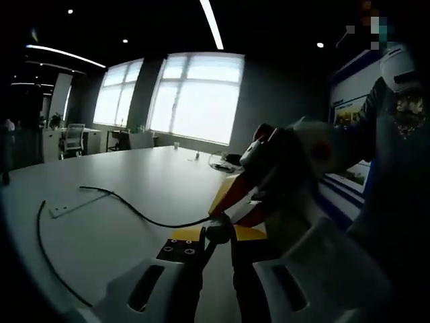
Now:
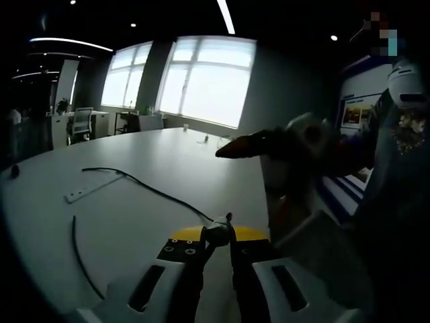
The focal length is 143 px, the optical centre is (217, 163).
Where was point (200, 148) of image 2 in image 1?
[191, 165]
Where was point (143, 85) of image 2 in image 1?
[134, 103]
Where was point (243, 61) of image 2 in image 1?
[232, 77]
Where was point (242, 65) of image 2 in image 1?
[231, 81]
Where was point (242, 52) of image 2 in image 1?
[231, 67]
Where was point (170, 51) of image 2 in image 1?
[161, 69]
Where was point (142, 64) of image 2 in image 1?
[133, 82]
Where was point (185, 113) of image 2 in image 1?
[176, 131]
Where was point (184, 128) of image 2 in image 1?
[175, 147]
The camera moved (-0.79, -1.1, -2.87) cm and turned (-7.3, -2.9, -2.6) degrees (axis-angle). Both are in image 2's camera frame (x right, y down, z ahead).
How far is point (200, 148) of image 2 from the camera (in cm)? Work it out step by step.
Same point in image 1: (191, 165)
Lens distortion: small
With the camera's turn undone = (191, 165) rotated by (7.3, 2.9, 2.6) degrees = (199, 146)
Shift in y = 146 − 148 = -2 px, too small to triangulate
Estimated depth ≈ 116.1 cm
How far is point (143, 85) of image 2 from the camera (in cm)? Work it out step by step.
Same point in image 1: (134, 103)
Lens distortion: too large to triangulate
Estimated depth ≈ 276.4 cm
